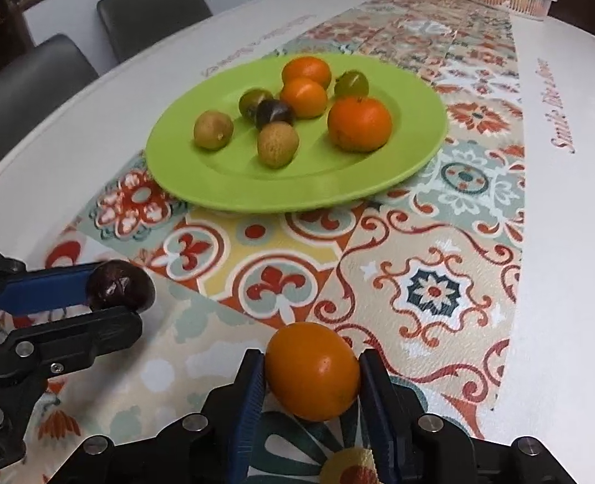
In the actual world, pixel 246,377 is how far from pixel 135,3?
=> 115.7 centimetres
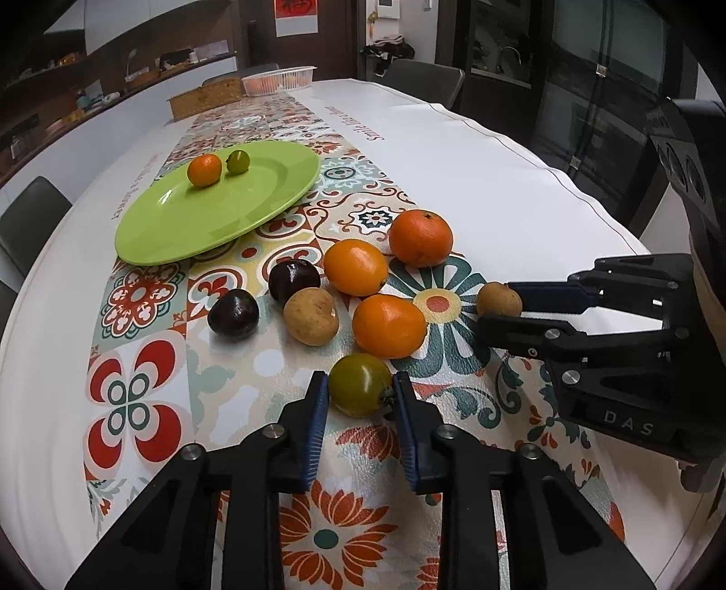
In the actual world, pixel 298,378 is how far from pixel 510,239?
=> 19.3 centimetres
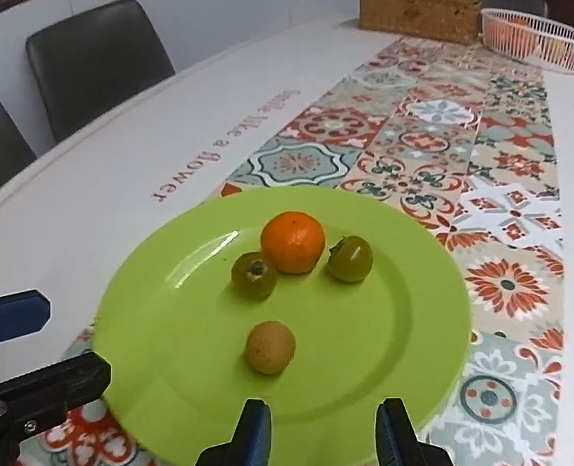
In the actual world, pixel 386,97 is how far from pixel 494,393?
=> 41.6 centimetres
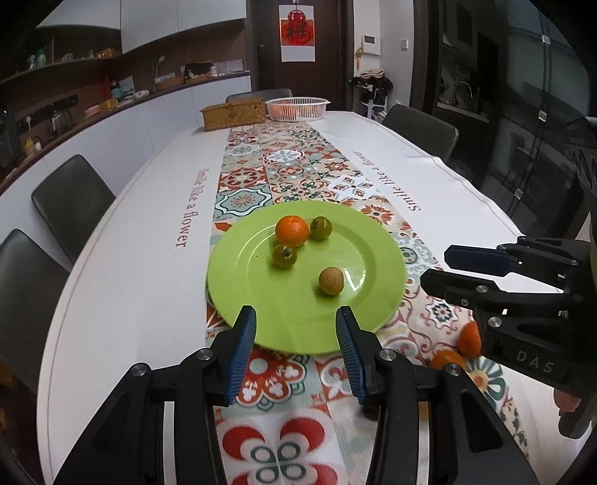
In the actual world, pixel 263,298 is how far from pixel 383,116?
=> 207.5 centimetres
